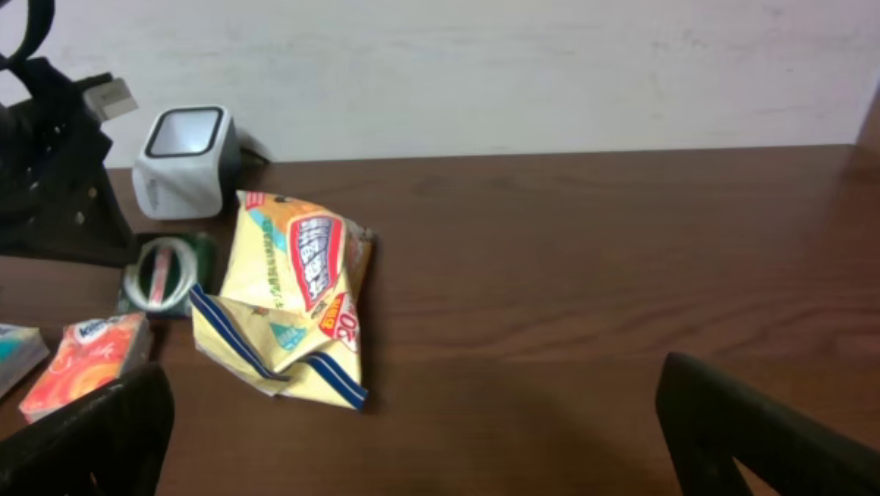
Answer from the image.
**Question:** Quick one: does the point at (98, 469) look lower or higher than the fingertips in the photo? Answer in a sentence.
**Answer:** The point at (98, 469) is lower in the photo.

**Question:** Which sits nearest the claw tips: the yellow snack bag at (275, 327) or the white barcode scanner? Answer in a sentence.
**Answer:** The yellow snack bag is nearest.

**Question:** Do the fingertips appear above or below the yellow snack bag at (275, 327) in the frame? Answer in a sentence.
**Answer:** The fingertips appear below the yellow snack bag at (275, 327) in the frame.

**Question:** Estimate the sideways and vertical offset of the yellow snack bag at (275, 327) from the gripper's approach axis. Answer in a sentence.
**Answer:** It's 3.1 inches to the left and 3.9 inches down in the gripper's frame.

